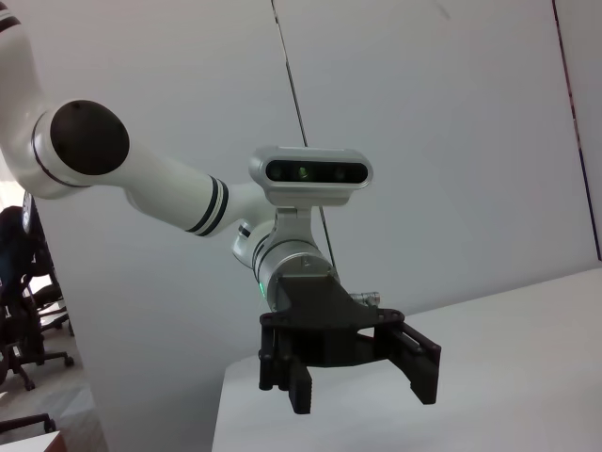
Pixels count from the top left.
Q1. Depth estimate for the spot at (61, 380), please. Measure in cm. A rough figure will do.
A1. 309 centimeters

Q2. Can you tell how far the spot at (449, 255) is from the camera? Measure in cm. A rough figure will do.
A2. 86 centimeters

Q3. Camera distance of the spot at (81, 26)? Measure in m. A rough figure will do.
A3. 0.78 meters

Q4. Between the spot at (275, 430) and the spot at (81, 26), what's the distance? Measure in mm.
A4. 588 millimeters

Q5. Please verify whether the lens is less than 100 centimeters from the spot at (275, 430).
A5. Yes

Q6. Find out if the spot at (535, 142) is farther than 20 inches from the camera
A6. Yes

